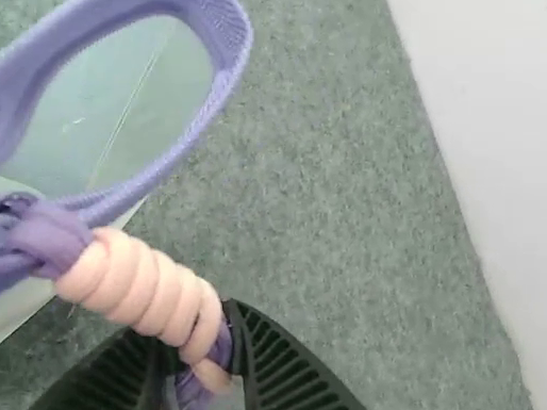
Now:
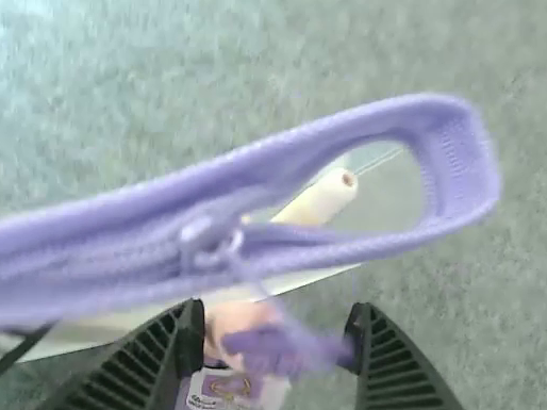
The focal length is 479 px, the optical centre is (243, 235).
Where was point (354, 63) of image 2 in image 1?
hidden
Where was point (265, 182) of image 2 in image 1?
moved
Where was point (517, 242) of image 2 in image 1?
[331, 227]
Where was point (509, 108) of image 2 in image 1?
[345, 119]
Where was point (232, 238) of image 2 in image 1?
moved
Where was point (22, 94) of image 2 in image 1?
out of view
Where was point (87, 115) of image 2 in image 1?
out of view
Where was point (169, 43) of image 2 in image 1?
out of view
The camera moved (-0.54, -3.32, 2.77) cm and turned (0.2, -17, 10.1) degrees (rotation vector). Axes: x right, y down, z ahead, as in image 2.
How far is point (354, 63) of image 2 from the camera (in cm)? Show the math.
Same point in image 1: hidden, so can't triangulate
Depth by eye ≈ 34.7 cm
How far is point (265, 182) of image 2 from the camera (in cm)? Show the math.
Same point in image 1: it moved, so can't triangulate
Depth by eye ≈ 9.4 cm
